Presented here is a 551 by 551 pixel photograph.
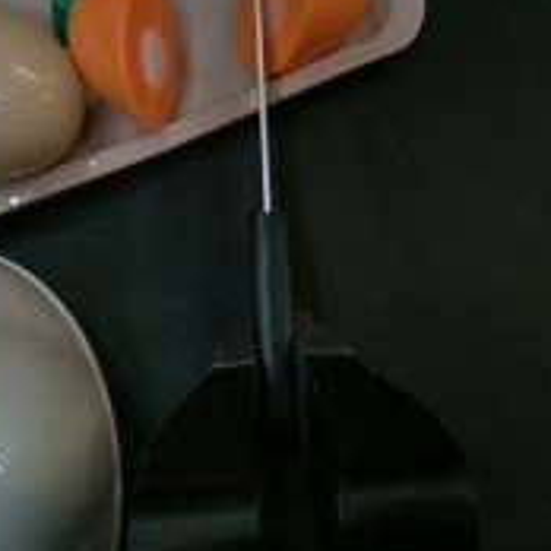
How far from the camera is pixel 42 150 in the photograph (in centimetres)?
16.4

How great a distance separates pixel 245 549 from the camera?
7.0 centimetres

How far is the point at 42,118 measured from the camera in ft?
0.515

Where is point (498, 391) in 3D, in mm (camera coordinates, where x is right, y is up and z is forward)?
(77, -30, 174)

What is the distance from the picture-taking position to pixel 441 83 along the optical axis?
19.6 cm

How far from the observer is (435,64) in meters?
0.198

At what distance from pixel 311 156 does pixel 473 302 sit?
7.1 centimetres

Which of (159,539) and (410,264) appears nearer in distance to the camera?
(159,539)

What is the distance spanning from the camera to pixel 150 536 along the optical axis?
0.070 meters

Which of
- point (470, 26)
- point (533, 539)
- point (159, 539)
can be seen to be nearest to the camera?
point (159, 539)

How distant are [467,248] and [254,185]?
0.080 meters

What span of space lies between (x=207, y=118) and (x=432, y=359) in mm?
101

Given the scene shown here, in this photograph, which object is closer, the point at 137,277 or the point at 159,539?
the point at 159,539

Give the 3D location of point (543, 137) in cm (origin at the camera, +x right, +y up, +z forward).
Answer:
(10.4, 4.0, 19.4)

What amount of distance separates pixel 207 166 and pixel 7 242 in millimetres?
74

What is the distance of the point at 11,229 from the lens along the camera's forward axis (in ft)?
0.573

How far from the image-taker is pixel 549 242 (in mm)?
186
